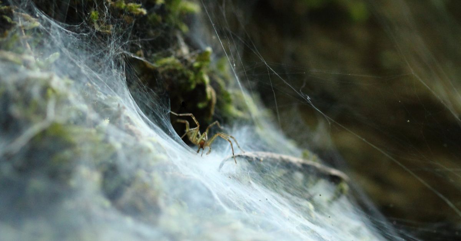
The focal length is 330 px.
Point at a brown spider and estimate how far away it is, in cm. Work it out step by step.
Position in the image: (203, 136)
Edges: (169, 111), (243, 151)
Size in pixels = √((243 - 169)² + (151 - 111)²) = 84 px
Actual size ≈ 3.5 cm
Depth = focal length × actual size / size in pixels = 330 × 3.5 / 84 = 13.8 cm
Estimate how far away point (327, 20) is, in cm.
19.3
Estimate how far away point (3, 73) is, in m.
0.080
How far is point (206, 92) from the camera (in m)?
0.153
